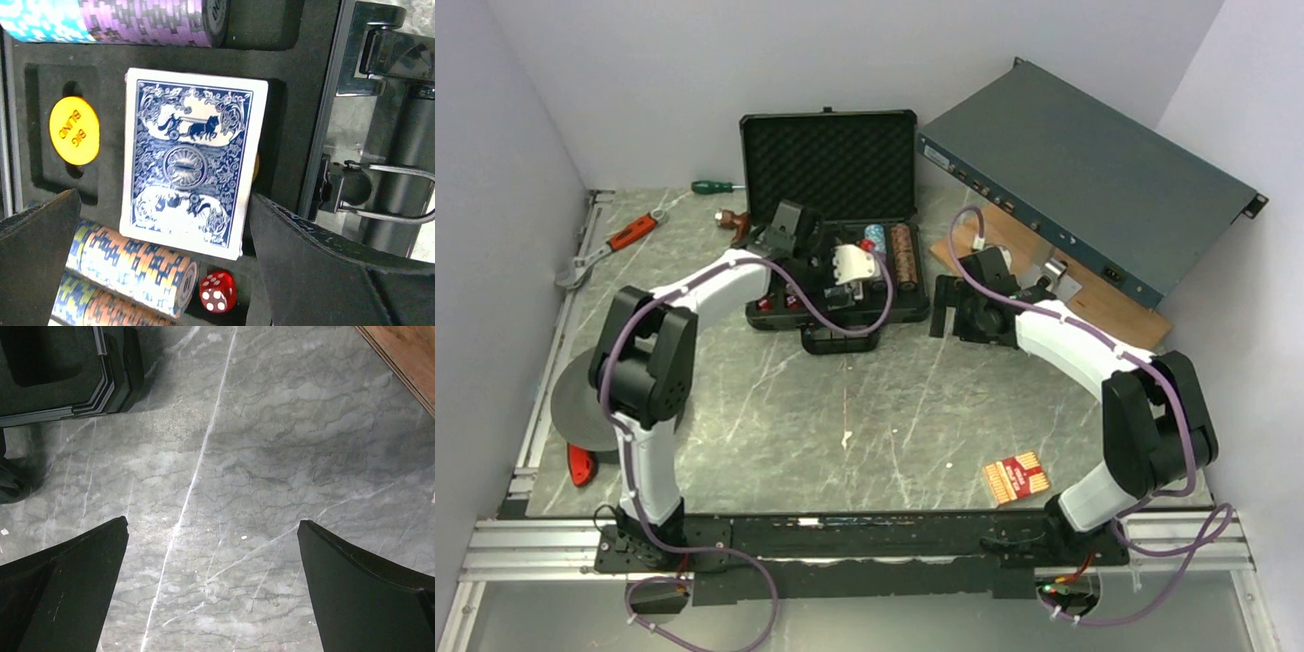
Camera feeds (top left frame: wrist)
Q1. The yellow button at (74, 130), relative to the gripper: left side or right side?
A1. Left.

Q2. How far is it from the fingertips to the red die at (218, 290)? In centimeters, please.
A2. 7.2 centimeters.

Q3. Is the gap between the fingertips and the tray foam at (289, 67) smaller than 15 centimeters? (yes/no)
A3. Yes.

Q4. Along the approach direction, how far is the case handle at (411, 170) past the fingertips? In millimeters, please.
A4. 5 millimeters.

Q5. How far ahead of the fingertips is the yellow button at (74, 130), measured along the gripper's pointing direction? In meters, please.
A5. 0.069 meters.

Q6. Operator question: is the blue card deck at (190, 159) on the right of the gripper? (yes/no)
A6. Yes.

